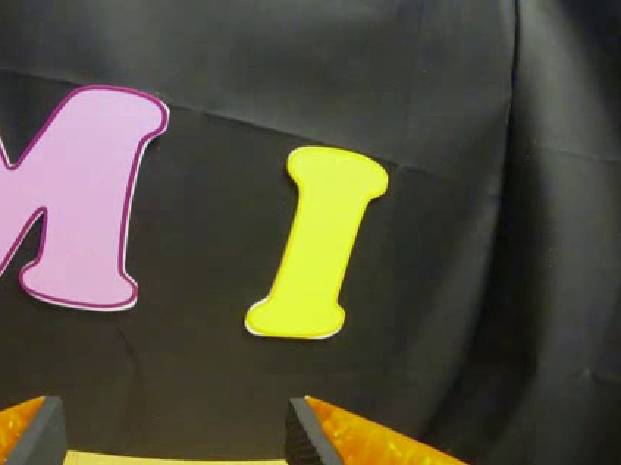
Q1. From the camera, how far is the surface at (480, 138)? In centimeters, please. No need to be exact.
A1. It's 76 cm away.

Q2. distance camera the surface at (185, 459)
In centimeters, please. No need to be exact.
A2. About 69 cm.

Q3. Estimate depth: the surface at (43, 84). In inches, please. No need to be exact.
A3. Estimated at 17 in.

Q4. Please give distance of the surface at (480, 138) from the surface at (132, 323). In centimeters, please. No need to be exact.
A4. I'd say 64 cm.

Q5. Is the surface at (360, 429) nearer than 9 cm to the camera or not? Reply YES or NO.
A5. NO

